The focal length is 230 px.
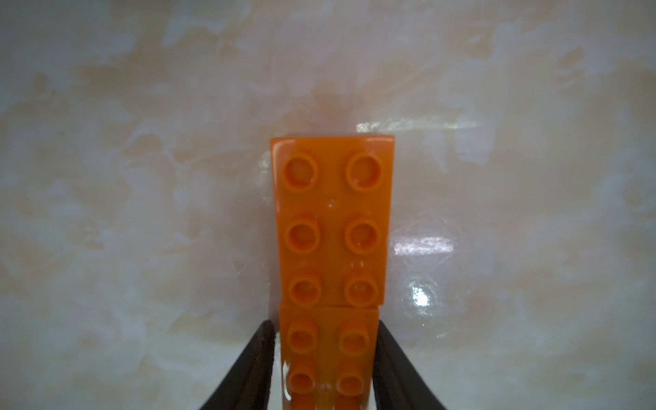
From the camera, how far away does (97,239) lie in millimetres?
89

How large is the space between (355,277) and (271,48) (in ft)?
0.226

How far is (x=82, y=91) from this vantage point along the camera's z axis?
7.4cm

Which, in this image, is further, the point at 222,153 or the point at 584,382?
the point at 584,382

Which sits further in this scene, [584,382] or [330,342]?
[584,382]

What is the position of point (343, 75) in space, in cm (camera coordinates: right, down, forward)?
(0.6, -3.6, 7.0)

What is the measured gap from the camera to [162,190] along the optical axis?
3.25 inches

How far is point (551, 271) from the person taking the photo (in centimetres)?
8.6

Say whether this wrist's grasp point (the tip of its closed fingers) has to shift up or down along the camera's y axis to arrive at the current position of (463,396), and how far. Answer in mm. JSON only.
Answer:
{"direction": "down", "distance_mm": 34}

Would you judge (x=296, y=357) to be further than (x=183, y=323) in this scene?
No

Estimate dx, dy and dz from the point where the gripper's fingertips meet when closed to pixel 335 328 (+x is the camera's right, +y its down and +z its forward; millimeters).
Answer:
(3, -12, -21)

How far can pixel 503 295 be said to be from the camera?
0.090m

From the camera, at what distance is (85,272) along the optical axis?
94mm

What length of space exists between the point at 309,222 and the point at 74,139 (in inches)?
3.40

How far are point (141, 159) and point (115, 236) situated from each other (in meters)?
0.033

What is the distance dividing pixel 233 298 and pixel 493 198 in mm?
104

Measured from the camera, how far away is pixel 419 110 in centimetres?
7.2

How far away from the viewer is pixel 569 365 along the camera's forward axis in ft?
0.322

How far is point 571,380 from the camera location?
0.100m

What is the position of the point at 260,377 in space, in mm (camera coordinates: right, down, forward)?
(-20, 52, 72)

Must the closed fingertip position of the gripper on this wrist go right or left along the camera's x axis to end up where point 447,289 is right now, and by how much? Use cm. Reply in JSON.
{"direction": "right", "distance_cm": 4.8}

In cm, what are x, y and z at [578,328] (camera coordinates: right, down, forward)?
(10.3, 4.8, 9.3)

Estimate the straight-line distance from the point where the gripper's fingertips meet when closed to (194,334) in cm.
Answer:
5.7

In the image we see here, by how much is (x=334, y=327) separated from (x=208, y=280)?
54 mm

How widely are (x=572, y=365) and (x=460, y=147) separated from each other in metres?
0.105
